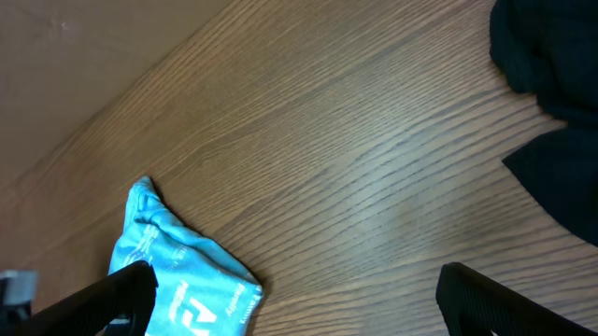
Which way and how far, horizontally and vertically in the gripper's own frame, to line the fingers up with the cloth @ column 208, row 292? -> 4.2 inches left / 8.7 inches down
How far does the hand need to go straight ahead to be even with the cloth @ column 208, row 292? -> about 7.8 inches
